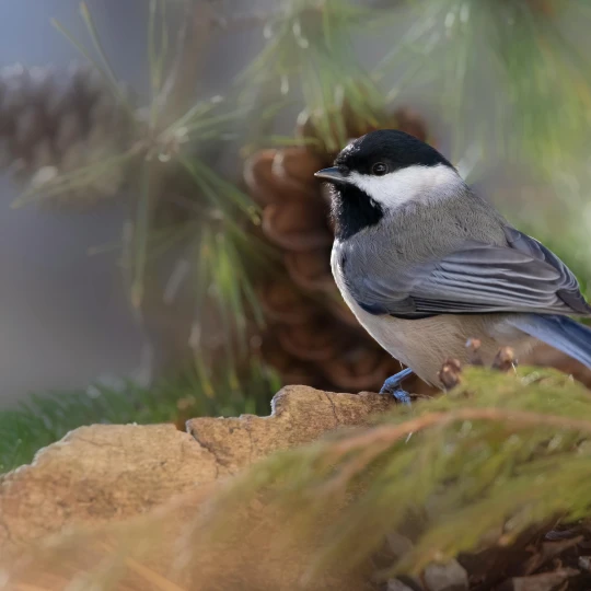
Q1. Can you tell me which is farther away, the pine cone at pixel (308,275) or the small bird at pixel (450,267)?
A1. the pine cone

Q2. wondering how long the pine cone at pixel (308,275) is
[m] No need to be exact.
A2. 0.10 metres

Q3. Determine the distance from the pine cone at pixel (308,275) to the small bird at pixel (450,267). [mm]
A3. 91 millimetres

